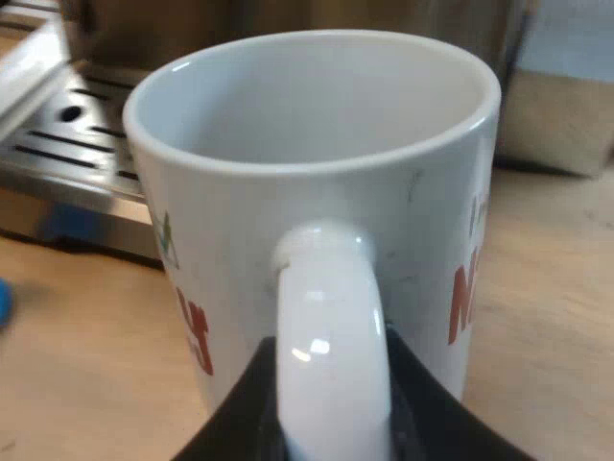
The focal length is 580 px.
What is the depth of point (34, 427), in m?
0.323
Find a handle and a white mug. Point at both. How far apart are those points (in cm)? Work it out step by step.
Handle: at (333, 379), depth ≈ 8.4 cm
White mug: at (263, 218), depth ≈ 10.6 cm
Difference across the image ≈ 2.7 cm
Depth difference = 10.6 − 8.4 = 2.2 cm
Distance = √(difference across the image² + depth difference²) = √(2.7² + 2.2²) = 3.5 cm
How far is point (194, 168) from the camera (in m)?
0.108
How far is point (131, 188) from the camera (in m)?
0.361
